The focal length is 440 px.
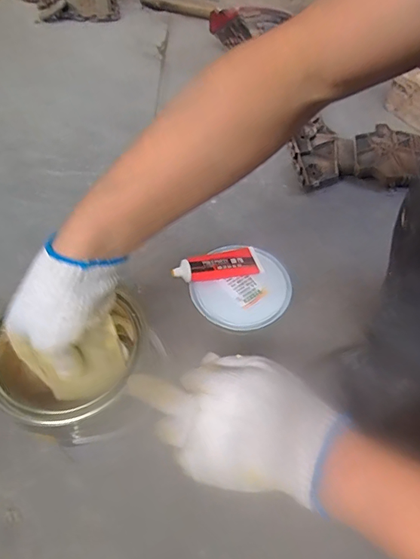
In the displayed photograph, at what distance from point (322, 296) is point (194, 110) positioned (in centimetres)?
40.0

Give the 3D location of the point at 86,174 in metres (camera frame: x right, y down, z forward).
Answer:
(-0.209, -0.180, 0.774)

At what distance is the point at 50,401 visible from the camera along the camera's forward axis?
50.5cm

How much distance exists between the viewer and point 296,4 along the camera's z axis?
43.08 inches

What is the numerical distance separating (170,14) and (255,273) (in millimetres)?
783

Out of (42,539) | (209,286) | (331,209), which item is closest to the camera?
(42,539)

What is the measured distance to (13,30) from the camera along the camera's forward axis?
1045mm

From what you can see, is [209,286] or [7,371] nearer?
[7,371]

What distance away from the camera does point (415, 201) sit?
31.4cm

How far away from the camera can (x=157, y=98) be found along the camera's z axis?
0.94 m

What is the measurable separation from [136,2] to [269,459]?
47.46 inches

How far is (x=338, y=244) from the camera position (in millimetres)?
722

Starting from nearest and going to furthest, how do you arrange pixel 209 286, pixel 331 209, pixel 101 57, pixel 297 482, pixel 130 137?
pixel 297 482
pixel 209 286
pixel 331 209
pixel 130 137
pixel 101 57

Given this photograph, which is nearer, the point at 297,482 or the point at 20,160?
the point at 297,482

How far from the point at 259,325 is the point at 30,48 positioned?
0.84 m

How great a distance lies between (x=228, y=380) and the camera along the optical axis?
1.105ft

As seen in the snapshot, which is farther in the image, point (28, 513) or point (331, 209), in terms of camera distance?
point (331, 209)

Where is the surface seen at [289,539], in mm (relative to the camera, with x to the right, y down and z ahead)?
(89, 289, 484)

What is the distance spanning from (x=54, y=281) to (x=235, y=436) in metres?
0.18

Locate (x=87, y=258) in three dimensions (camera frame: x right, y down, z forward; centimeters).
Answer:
(-9.4, -1.6, 35.2)

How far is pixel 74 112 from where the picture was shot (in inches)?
35.59

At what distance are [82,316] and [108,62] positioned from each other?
2.667ft

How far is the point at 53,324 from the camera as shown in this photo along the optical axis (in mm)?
356
